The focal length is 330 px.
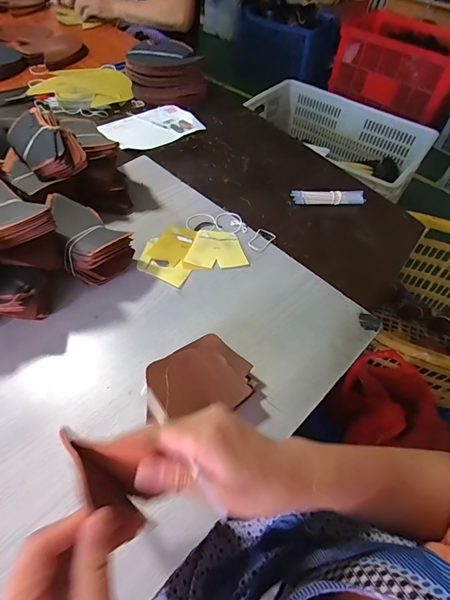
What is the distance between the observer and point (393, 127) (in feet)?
3.892

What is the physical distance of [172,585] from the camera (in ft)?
1.496

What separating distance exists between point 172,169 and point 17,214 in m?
0.347

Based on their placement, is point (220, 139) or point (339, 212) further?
point (220, 139)

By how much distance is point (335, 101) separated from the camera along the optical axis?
4.183 feet

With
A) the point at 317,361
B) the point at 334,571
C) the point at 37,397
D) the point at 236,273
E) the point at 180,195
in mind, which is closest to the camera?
the point at 334,571

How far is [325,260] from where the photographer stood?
1.808 ft

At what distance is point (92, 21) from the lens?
3.932ft

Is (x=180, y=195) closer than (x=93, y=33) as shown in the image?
Yes

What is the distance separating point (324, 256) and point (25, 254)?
17.05 inches

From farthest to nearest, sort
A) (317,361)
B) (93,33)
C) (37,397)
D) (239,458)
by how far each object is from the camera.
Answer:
(93,33) → (317,361) → (37,397) → (239,458)

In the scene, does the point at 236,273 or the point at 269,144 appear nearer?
the point at 236,273

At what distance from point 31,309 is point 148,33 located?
1.357 metres

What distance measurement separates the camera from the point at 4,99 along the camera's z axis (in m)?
0.805

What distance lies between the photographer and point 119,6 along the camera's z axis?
115.6 cm

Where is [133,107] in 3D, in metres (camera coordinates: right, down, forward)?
(-0.232, -0.487, 0.843)

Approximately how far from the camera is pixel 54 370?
41.1 centimetres

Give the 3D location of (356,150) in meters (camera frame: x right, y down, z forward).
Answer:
(0.542, -0.618, 1.371)

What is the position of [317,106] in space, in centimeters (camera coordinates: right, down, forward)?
(37.1, -77.5, 133.5)

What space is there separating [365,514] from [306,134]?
1500 mm

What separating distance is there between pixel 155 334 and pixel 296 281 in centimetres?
22.6

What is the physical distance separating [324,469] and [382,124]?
4.303 feet

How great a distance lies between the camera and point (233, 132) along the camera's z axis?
79.3 cm
